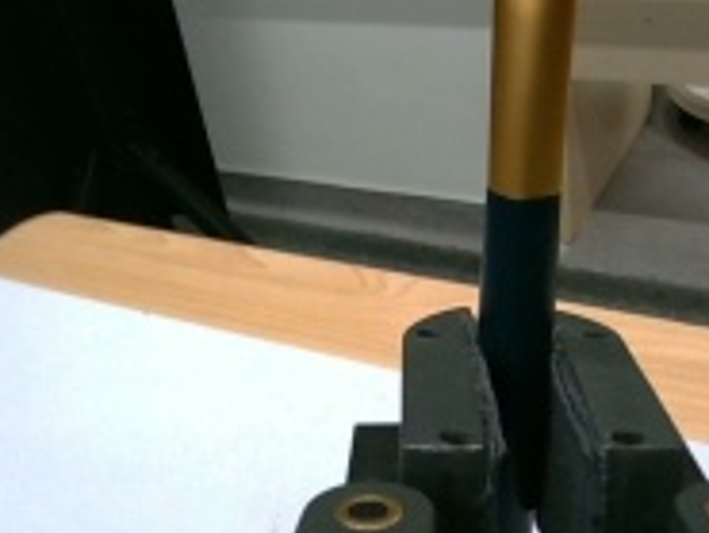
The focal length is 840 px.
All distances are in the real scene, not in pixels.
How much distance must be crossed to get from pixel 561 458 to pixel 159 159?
58.00 inches

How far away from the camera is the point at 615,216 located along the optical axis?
1.56m

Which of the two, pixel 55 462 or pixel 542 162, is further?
pixel 55 462

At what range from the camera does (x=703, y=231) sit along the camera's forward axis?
1.47m

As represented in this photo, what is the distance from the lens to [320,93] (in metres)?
1.55

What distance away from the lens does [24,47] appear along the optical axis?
4.204 feet

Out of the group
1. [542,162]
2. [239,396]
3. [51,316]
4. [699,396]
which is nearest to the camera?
[542,162]

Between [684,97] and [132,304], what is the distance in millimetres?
1524

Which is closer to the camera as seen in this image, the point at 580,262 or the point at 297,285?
the point at 297,285

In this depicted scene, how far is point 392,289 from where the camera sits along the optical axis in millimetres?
458

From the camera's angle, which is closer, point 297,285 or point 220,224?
point 297,285

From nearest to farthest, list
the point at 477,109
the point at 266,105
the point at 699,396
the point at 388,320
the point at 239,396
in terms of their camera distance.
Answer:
1. the point at 699,396
2. the point at 239,396
3. the point at 388,320
4. the point at 477,109
5. the point at 266,105

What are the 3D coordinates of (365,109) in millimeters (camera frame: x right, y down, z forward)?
(25, -279, 1525)

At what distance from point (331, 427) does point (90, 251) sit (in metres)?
0.27

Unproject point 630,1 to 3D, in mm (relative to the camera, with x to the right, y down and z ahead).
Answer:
(413, -393, 1238)

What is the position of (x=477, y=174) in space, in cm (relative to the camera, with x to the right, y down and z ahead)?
(22.2, -16.3, 149.3)

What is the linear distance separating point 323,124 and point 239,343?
47.94 inches

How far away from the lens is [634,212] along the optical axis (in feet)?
5.12

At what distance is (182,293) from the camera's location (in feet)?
1.62

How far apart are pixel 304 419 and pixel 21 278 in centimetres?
27.0

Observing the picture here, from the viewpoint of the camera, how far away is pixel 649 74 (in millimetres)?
1285

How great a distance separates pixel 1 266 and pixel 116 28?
0.92 metres

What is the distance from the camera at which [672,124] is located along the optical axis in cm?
183.6
